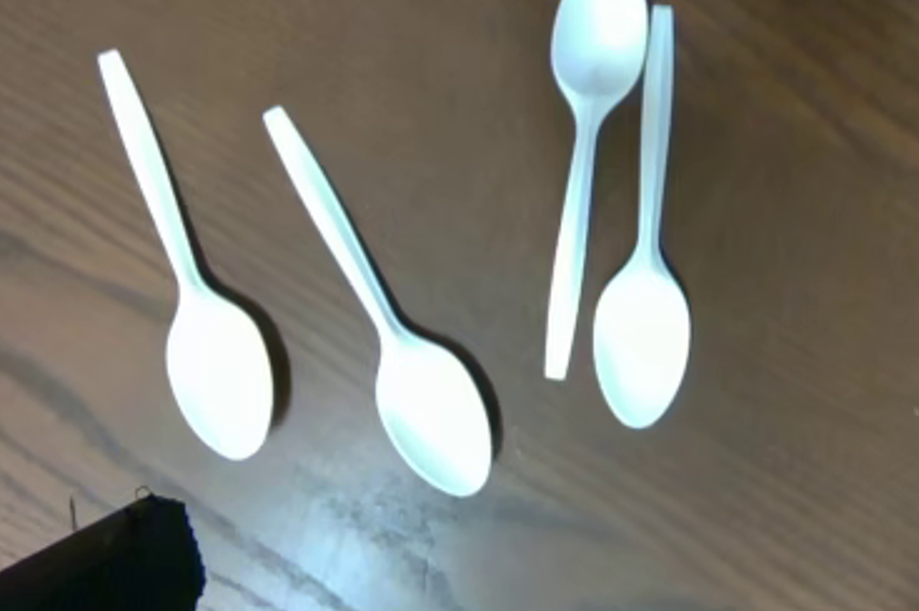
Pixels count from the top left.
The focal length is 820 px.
**Question:** Distance from the end of the fingers to the slim white plastic spoon located at x=597, y=41, please. (in inches)
**Answer:** 10.0 inches, roughly.

